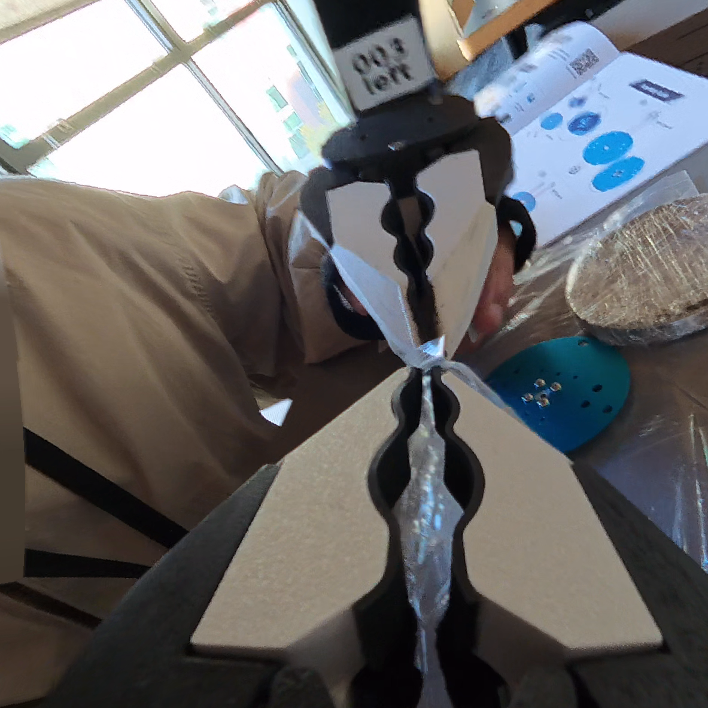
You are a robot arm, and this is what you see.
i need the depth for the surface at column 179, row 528 33.4 cm
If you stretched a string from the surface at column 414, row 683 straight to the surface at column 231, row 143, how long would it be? 302.7 cm
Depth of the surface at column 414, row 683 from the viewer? 16.3 cm
